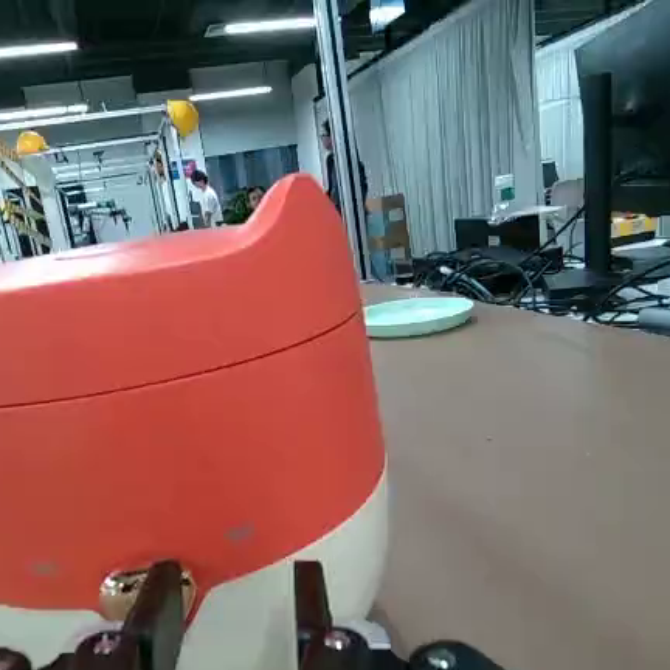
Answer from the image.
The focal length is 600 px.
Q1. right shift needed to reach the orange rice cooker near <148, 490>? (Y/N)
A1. N.

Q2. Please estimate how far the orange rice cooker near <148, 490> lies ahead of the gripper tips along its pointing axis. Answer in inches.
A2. 0.5 in.

